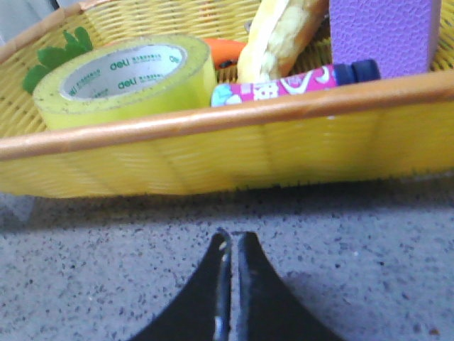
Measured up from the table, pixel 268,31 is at 4.7 centimetres.
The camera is 13.5 centimetres above the table.
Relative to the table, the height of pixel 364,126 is 5.7 centimetres.
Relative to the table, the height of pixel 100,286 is 0.0 centimetres.
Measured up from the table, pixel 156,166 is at 4.2 centimetres.
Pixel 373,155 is 3.5 centimetres above the table.
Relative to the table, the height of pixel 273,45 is 3.9 centimetres.
